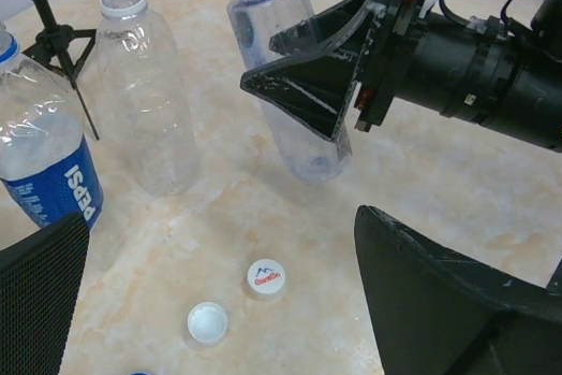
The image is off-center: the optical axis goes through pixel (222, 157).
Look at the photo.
Q: Determine the 3D coordinates of the bluish-tinted bottle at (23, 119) in the camera frame, defined as x forward, y left, z up, and express them in centimeters.
A: 27.3, 11.8, 2.3
